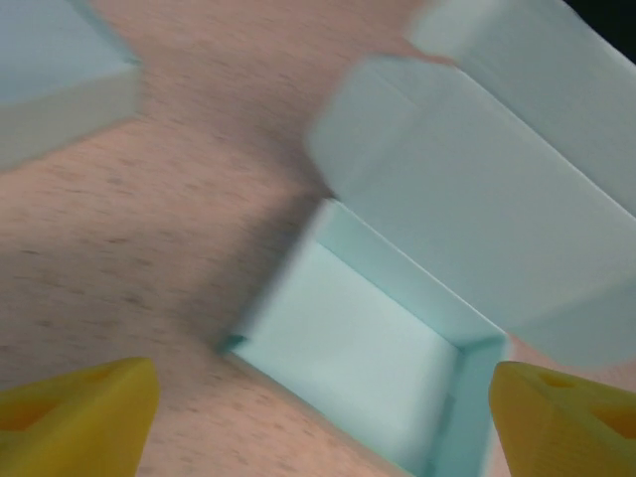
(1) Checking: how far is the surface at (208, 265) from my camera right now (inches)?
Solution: 8.9 in
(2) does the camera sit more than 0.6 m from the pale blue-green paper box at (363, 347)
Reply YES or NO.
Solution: NO
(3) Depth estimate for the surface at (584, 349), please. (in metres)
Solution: 0.220 m
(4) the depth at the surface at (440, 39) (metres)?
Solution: 0.150 m
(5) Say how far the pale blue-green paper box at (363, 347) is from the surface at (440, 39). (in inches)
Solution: 7.0 in
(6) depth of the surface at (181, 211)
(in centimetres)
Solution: 23.5 cm
